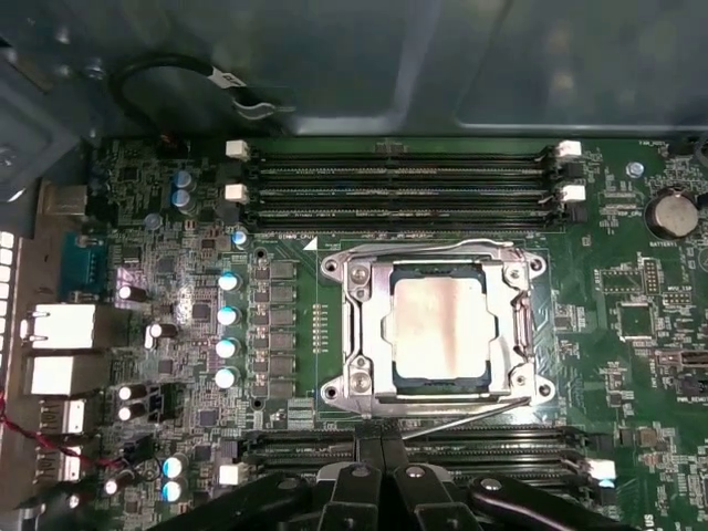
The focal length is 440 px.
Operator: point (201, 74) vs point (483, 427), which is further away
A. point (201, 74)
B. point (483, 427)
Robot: B.
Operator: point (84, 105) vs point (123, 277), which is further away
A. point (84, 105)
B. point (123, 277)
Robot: B.
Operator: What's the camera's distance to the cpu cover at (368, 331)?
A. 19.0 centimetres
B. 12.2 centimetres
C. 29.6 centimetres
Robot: A.
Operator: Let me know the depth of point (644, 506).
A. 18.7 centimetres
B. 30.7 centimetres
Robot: A.
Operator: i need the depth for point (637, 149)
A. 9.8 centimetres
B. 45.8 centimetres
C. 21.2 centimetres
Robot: C.
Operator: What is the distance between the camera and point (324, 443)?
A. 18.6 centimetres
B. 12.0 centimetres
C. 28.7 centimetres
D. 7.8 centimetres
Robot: A.
